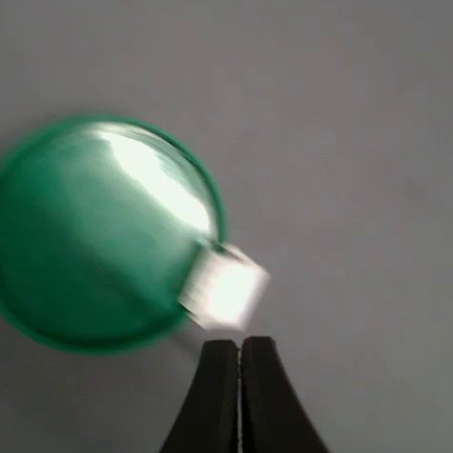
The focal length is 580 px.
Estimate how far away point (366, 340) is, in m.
0.24
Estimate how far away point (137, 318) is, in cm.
21.8
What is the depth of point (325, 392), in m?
0.24
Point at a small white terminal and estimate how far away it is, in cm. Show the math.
Location: (225, 287)
Edge pixels: (204, 327), (242, 252)
Span in pixels = √((242 - 204)² + (327 - 252)²) = 84 px
True span ≈ 3.2 cm
Depth = focal length × true span / span in pixels = 580 × 3.2 / 84 = 22.1 cm
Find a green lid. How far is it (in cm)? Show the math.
Location: (93, 232)
Edge pixels: (38, 340), (147, 125)
Span in pixels = √((147 - 38)² + (340 - 125)²) = 241 px
True span ≈ 8.6 cm
Depth = focal length × true span / span in pixels = 580 × 8.6 / 241 = 20.7 cm
